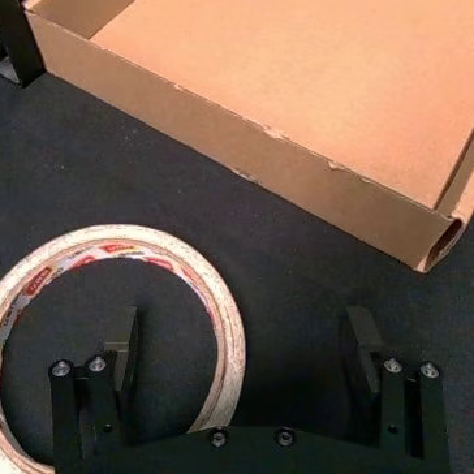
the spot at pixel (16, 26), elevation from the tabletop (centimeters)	3.3
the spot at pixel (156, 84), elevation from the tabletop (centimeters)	3.2
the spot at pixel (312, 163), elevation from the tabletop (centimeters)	3.3
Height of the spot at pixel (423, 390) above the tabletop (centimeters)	4.2
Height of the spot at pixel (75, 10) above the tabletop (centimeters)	2.2
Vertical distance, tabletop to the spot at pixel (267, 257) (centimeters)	0.0
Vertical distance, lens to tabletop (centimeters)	18.1
